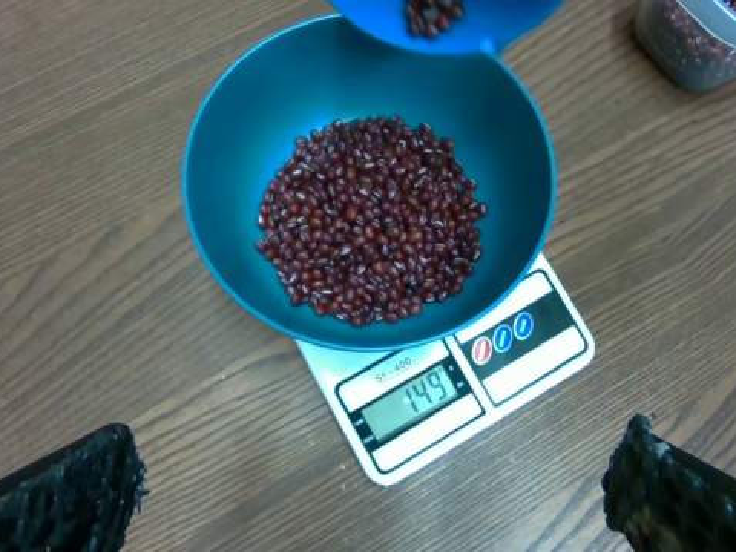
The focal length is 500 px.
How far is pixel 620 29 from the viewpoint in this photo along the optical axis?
1.210ft

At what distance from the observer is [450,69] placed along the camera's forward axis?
26.1cm

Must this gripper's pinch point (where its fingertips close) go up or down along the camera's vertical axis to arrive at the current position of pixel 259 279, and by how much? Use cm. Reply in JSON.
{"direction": "up", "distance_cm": 3.2}

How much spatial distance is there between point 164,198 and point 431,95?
18.4cm

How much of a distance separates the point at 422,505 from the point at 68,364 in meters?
0.225

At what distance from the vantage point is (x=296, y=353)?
0.302m

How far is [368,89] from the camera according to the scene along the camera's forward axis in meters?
0.284

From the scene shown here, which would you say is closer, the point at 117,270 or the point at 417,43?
the point at 417,43

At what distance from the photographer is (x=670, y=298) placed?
0.311 meters

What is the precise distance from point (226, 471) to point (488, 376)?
15.9 cm

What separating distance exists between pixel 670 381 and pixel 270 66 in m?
0.292

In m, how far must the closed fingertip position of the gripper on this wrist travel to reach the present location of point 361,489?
0.205

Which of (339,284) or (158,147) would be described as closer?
(339,284)

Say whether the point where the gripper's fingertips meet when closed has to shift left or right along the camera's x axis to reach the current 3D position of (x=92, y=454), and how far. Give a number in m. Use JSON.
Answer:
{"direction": "left", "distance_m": 0.047}

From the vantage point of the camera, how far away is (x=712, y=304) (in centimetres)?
31.0

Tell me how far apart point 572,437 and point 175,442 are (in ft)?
0.758

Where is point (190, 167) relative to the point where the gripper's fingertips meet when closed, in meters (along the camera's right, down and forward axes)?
(-0.081, -0.082, 0.129)

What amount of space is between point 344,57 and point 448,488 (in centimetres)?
24.5

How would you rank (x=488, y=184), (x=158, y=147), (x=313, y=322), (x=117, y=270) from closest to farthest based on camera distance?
(x=313, y=322) < (x=488, y=184) < (x=117, y=270) < (x=158, y=147)

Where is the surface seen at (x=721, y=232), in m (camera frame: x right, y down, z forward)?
(0.236, -0.029, 0.323)

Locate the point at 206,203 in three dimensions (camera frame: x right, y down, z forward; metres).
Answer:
(-0.075, -0.034, 0.235)

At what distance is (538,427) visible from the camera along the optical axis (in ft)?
0.951

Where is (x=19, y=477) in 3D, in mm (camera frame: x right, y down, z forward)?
(-49, 29, 71)

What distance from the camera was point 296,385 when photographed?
29.7 cm

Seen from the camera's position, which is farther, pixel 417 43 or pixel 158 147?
pixel 158 147

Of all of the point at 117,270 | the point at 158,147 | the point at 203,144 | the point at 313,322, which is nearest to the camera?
the point at 203,144

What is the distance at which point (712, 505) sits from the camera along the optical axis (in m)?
0.068
